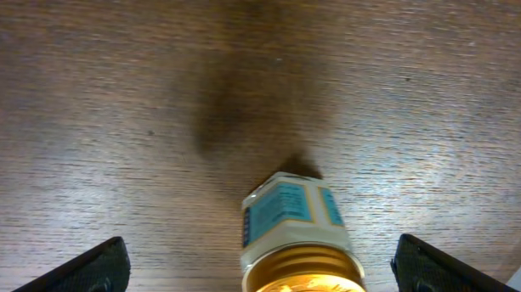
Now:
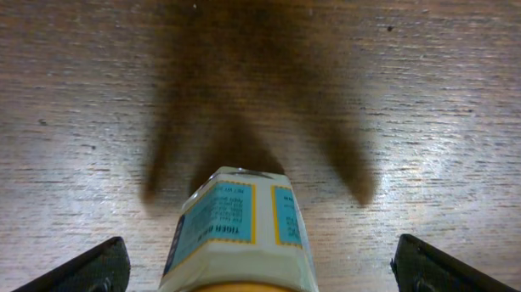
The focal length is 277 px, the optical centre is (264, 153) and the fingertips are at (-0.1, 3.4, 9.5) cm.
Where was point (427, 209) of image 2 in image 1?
[428, 211]
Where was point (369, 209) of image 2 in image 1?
[383, 210]
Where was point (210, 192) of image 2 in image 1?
[273, 189]
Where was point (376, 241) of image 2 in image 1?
[387, 237]
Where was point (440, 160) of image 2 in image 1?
[439, 172]
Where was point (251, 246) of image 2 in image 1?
[313, 224]
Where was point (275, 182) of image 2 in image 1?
[319, 184]
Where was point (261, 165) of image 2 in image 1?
[306, 171]
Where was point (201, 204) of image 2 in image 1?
[267, 198]
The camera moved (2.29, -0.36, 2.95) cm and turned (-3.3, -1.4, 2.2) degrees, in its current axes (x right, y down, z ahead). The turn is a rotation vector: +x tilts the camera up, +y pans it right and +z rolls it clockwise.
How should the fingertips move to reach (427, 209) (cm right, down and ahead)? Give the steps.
Same point in image 1: (428, 211)
Lens distortion: small
Without the rotation = (428, 211) rotated by (3.3, 1.4, -2.2) degrees = (437, 189)
Shift in y = 189 − 209 = -20 px
Pixels from centre = 189 − 153 = 36 px
Depth = (focal length × move down − pixels from centre × move ahead) / shift = (277 × (-0.36) − 36 × 2.95) / (-20) = (-99.72 − 106.2) / (-20) = -205.92 / (-20) = 10.3 cm
Right of the camera = (x − centre x) × depth / focal length = (427 − 264) × 10.3 / 277 = 6.1 cm
Down from the camera = (y − centre y) × depth / focal length = (209 − 153) × 10.3 / 277 = 2.1 cm
From the fingertips = (right, down, depth) − fingertips = (6.1, 2.1, 10.3) − (-0.1, 3.4, 9.5) = (6.2, -1.3, 0.8) cm
Between the fingers? no
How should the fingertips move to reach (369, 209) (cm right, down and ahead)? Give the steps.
Same point in image 1: (383, 210)
Lens distortion: small
Without the rotation = (383, 210) rotated by (3.3, 1.4, -2.2) degrees = (392, 189)
Shift in x = 392 − 369 = 23 px
Pixels from centre = 392 − 264 = 128 px
Depth = (focal length × move right − pixels from centre × move ahead) / shift = (277 × 2.29 − 128 × 2.95) / 23 = (634.33 − 377.6) / 23 = 256.73 / 23 = 11.2 cm
Right of the camera = (x − centre x) × depth / focal length = (369 − 264) × 11.2 / 277 = 4.2 cm
Down from the camera = (y − centre y) × depth / focal length = (209 − 153) × 11.2 / 277 = 2.3 cm
From the fingertips = (right, down, depth) − fingertips = (4.2, 2.3, 11.2) − (-0.1, 3.4, 9.5) = (4.3, -1.1, 1.7) cm
Between the fingers? no
